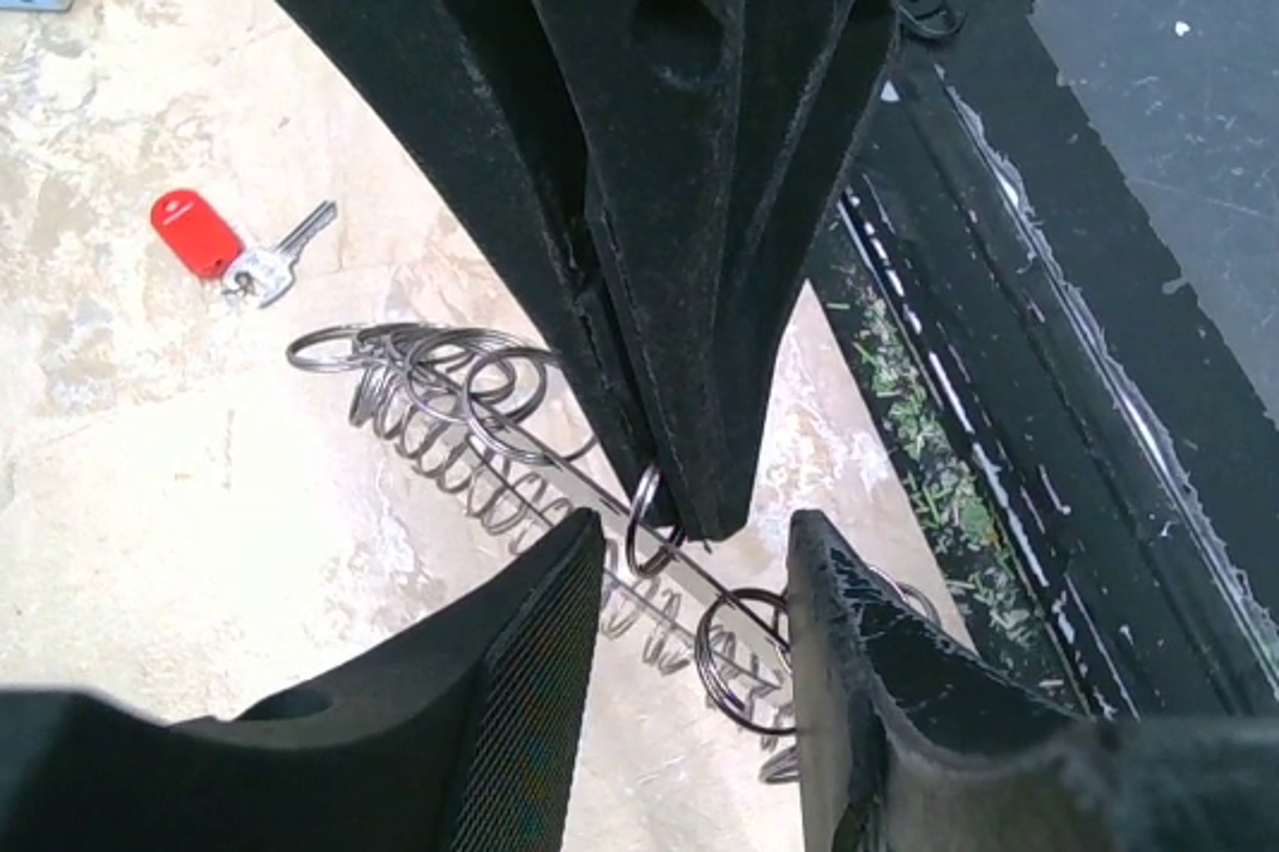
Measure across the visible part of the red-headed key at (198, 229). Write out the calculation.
Real size ~ 2.4 cm
Opposite edges: (173, 253), (217, 213)
Size in the image = sqrt((217 - 173)**2 + (253 - 213)**2) = 59 px
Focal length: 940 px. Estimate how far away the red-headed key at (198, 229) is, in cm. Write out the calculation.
Depth = focal length * real size / size in the image = 940 * 2.4 / 59 = 38.2 cm
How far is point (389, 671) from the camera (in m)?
0.083
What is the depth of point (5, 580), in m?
0.330
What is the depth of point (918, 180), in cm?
39.5
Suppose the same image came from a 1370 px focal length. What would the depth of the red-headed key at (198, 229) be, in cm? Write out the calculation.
Depth = focal length * real size / size in the image = 1370 * 2.4 / 59 = 55.7 cm
